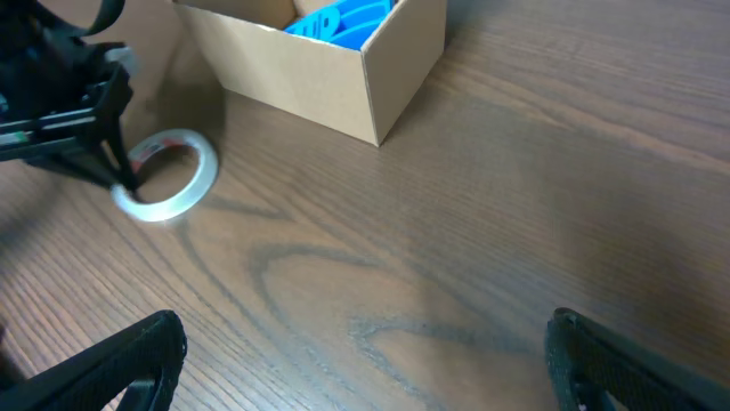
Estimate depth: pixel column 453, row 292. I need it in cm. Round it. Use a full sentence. Looking through the camera, pixel column 453, row 292 is about 25 cm away.
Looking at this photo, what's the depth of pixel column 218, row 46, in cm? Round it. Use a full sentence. The camera is separated from pixel column 218, row 46 by 32 cm.
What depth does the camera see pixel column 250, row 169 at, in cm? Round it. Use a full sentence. Pixel column 250, row 169 lies at roughly 33 cm from the camera.
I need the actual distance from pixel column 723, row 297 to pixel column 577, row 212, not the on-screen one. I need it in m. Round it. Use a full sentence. The actual distance between pixel column 723, row 297 and pixel column 577, row 212 is close to 0.09 m.
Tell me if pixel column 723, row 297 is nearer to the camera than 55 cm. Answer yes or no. yes
